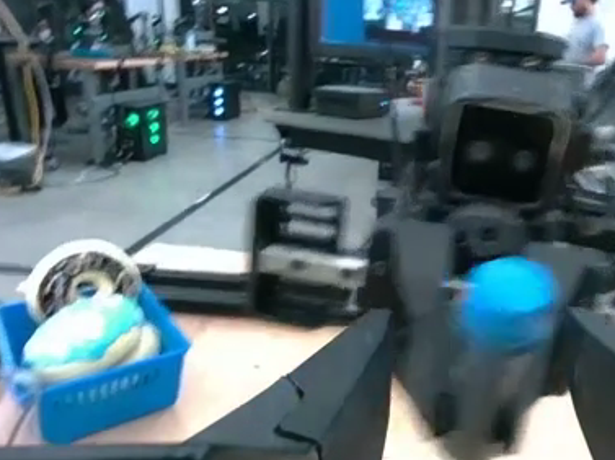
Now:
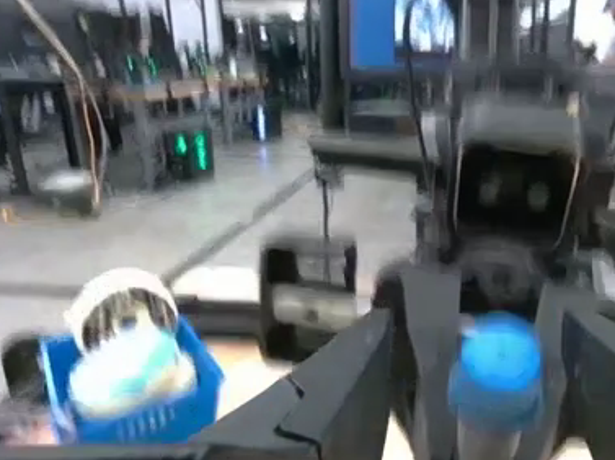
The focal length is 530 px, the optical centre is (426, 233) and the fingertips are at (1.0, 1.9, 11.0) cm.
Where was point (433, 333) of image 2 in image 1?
[426, 284]
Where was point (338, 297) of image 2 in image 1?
[325, 253]
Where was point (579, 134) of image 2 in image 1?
[565, 97]
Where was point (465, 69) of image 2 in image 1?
[458, 31]
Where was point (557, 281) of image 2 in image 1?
[538, 242]
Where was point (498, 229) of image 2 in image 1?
[483, 190]
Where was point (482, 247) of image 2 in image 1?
[469, 205]
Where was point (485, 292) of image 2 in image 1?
[473, 249]
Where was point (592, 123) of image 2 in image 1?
[576, 90]
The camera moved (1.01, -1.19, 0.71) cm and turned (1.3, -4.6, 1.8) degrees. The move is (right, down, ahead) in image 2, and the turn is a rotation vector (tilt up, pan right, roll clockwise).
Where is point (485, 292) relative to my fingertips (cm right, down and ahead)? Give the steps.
Same point in image 1: (473, 249)
Lens distortion: small
Corrected for the turn = (473, 249) rotated by (-1.3, 4.6, -1.8) degrees = (517, 259)
Shift in y = 259 − 292 = -33 px
Pixels from centre = 259 − 233 = 26 px
Depth = (focal length × move down − pixels from centre × move ahead) / shift = (530 × (-1.19) − 26 × 0.71) / (-33) = (-630.7 − 18.46) / (-33) = -649.16 / (-33) = 19.7 cm
Right of the camera = (x − centre x) × depth / focal length = (485 − 426) × 19.7 / 530 = 2.2 cm
Down from the camera = (y − centre y) × depth / focal length = (292 − 233) × 19.7 / 530 = 2.2 cm
From the fingertips = (right, down, depth) − fingertips = (2.2, 2.2, 19.7) − (1.0, 1.9, 11.0) = (1.2, 0.3, 8.7) cm
Between the fingers? no
